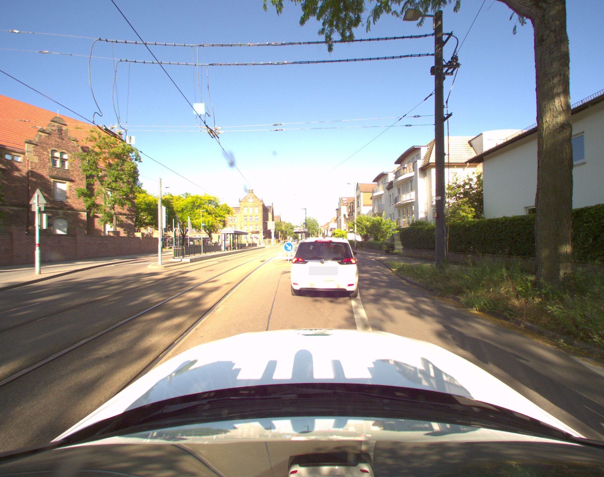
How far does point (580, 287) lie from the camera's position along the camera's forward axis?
13.7 ft

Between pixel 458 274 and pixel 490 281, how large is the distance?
0.67m

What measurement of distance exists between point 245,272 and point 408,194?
69.8 feet

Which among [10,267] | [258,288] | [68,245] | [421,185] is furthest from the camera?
[421,185]

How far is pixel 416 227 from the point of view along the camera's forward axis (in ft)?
53.7

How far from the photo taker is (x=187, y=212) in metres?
57.7

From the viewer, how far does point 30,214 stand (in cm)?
2958

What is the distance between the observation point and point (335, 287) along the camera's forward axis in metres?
5.79

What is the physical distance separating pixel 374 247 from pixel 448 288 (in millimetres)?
20464

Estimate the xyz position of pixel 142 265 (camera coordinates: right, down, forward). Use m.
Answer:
(-10.39, 1.78, 15.90)

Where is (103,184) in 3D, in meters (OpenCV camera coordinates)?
(-25.68, -6.95, 31.78)

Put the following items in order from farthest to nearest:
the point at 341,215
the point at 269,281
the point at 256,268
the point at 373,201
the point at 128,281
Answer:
the point at 341,215 → the point at 373,201 → the point at 256,268 → the point at 128,281 → the point at 269,281

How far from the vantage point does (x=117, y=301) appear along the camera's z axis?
647 centimetres

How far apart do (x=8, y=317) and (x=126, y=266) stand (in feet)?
37.6

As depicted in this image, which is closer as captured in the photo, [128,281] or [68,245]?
[128,281]

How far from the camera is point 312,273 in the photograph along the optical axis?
596cm

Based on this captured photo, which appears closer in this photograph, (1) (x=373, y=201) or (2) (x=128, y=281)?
(2) (x=128, y=281)

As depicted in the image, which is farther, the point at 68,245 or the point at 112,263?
the point at 68,245

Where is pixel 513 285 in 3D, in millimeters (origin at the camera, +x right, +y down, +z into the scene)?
(4386, 960, 4744)

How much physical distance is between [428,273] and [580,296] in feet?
12.1

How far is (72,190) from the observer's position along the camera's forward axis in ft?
107

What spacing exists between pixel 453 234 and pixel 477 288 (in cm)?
801

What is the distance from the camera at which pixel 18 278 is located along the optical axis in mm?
10792
